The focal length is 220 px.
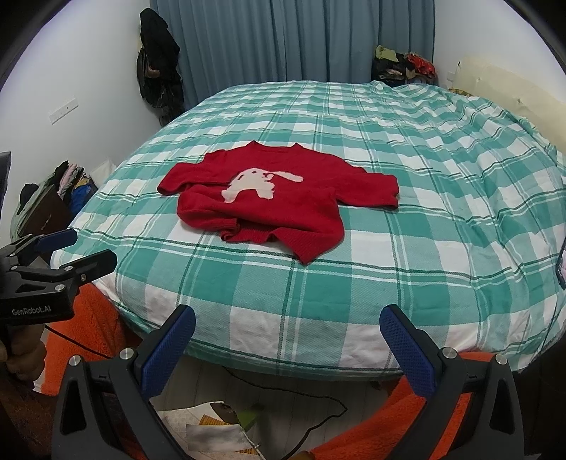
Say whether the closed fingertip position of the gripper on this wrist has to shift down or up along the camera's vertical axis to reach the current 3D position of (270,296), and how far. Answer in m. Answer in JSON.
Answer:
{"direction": "down", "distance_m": 0.040}

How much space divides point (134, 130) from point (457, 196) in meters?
2.762

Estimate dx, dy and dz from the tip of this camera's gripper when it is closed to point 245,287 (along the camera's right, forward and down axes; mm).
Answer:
(-61, 190, 29)

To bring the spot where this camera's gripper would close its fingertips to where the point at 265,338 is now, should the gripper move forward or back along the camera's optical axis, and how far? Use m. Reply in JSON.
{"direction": "forward", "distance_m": 0.169}

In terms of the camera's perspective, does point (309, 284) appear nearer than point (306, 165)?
Yes

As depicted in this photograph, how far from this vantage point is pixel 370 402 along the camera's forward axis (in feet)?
1.776

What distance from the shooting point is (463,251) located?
0.329 meters

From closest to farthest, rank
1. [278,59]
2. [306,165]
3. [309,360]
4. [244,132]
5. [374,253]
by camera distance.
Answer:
[309,360], [374,253], [306,165], [244,132], [278,59]

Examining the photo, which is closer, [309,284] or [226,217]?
[309,284]

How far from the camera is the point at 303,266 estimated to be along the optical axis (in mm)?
334

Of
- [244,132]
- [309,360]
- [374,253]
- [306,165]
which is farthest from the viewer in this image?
[244,132]

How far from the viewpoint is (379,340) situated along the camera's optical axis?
0.274 meters

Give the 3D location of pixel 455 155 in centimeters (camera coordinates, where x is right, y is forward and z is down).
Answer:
(58.3, 53.4, -30.1)

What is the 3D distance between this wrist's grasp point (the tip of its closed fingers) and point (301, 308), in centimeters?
17.7

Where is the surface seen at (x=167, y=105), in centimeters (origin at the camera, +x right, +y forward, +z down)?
(-134.7, 184.8, -157.1)

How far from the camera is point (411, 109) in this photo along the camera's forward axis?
84.6cm

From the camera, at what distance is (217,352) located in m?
0.316

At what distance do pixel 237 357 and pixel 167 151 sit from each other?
757mm

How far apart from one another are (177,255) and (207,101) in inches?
49.54

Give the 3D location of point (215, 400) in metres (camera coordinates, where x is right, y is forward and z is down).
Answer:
(-0.239, 0.577, 0.538)

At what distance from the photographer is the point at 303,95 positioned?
3.333 feet

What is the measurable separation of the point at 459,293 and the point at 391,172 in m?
0.353

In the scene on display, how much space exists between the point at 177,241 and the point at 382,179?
46.0 cm

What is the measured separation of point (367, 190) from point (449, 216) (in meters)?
0.207

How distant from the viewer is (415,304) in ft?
0.922

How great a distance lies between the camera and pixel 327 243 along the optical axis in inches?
13.97

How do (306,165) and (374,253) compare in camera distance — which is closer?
(374,253)
